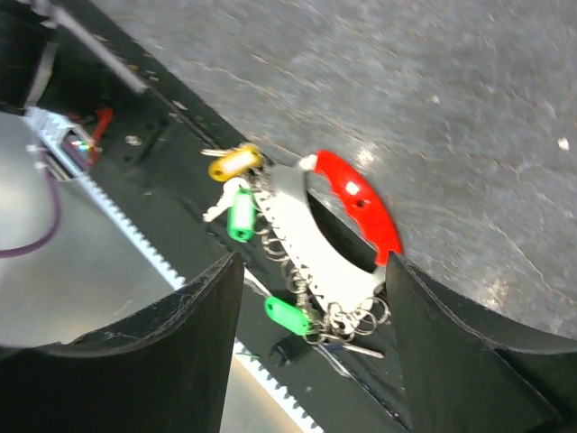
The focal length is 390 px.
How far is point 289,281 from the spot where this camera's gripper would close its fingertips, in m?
0.192

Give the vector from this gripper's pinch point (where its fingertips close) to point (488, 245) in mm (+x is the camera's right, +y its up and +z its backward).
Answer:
(140, -4, -132)

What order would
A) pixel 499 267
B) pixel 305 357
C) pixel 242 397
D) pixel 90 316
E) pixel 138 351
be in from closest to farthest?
1. pixel 138 351
2. pixel 499 267
3. pixel 305 357
4. pixel 242 397
5. pixel 90 316

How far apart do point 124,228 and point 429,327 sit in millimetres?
379

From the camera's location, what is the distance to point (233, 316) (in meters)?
0.136

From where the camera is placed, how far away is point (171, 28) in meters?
0.408

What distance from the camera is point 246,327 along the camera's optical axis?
351mm

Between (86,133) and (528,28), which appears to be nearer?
(528,28)

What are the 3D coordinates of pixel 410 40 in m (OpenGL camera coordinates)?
(0.101, 0.145, -0.311)

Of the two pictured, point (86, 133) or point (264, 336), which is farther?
point (86, 133)

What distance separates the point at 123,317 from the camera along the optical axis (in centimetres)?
40.5

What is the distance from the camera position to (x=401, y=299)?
0.390ft

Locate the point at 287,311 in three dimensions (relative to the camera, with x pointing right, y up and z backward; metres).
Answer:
(-0.001, -0.078, -0.320)

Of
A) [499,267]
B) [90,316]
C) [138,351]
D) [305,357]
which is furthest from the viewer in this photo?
[90,316]

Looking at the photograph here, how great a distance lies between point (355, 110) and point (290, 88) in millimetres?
65

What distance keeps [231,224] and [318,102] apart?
0.133 meters

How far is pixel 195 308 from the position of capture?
95 millimetres

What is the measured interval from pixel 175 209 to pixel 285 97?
0.151 m

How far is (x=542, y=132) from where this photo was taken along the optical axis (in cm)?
27.0

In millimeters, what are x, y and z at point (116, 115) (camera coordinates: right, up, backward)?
(-177, 104, -415)

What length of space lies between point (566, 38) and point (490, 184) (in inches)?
4.68

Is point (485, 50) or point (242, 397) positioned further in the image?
point (242, 397)

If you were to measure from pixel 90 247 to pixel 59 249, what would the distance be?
0.152ft

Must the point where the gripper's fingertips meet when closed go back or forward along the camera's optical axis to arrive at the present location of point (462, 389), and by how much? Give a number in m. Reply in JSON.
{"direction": "back", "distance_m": 0.079}

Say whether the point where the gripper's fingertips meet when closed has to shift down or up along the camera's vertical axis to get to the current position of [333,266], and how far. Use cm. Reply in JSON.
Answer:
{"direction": "down", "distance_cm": 2.3}

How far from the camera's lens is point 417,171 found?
30.4 centimetres

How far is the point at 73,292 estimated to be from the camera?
43.5cm
